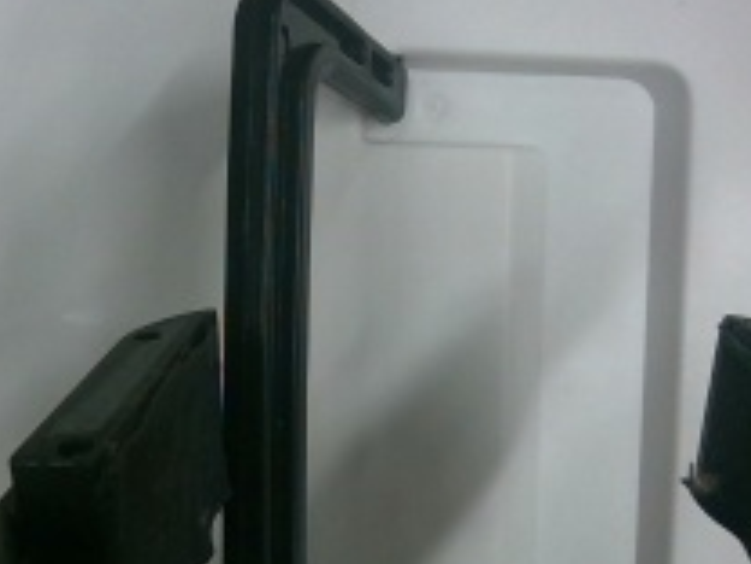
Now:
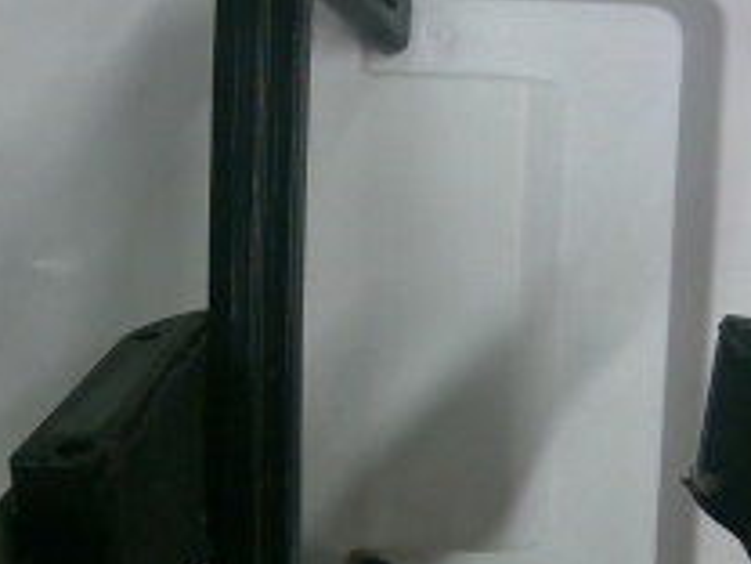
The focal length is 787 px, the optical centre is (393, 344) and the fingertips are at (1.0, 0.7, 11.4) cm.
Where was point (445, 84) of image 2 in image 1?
[438, 151]
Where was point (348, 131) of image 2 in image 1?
[348, 193]
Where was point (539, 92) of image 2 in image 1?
[523, 157]
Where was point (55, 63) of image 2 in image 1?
[84, 134]
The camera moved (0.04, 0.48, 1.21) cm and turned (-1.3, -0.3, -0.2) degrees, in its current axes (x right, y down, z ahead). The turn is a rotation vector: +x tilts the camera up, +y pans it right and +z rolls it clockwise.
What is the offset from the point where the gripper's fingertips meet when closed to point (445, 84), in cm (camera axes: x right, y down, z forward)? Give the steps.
Same point in image 1: (438, 151)
Lens distortion: small
Without the rotation = (438, 151) rotated by (1.3, 0.3, 0.2) degrees = (443, 132)
Parallax in y = 132 - 84 = 48 px
Pixels from centre = 132 - 344 = -212 px
Depth = (focal length · move down - pixels from centre · move ahead) / parallax = (787 · 0.48 - (-212) · 1.21) / 48 = (377.76 - (-256.52)) / 48 = 634.28 / 48 = 13.2 cm
Right of the camera = (x - centre x) · depth / focal length = (445 - 393) · 13.2 / 787 = 0.9 cm
Down from the camera = (y - centre y) · depth / focal length = (84 - 344) · 13.2 / 787 = -4.4 cm
Offset = (right, down, depth) - fingertips = (0.9, -4.4, 13.2) - (1.0, 0.7, 11.4) = (-0.1, -5.1, 1.8) cm
If I closed now, would that point be between the fingertips? no
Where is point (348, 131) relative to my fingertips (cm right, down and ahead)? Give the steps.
Same point in image 1: (348, 193)
Lens distortion: small
Without the rotation = (348, 193) rotated by (1.3, 0.3, 0.2) degrees = (352, 174)
Parallax in y = 174 - 131 = 43 px
Pixels from centre = 174 - 344 = -170 px
Depth = (focal length · move down - pixels from centre · move ahead) / parallax = (787 · 0.48 - (-170) · 1.21) / 43 = (377.76 - (-205.7)) / 43 = 583.46 / 43 = 13.6 cm
Right of the camera = (x - centre x) · depth / focal length = (348 - 393) · 13.6 / 787 = -0.8 cm
Down from the camera = (y - centre y) · depth / focal length = (131 - 344) · 13.6 / 787 = -3.7 cm
Offset = (right, down, depth) - fingertips = (-0.8, -3.7, 13.6) - (1.0, 0.7, 11.4) = (-1.8, -4.4, 2.2) cm
If I closed now, would that point be between the fingertips? no
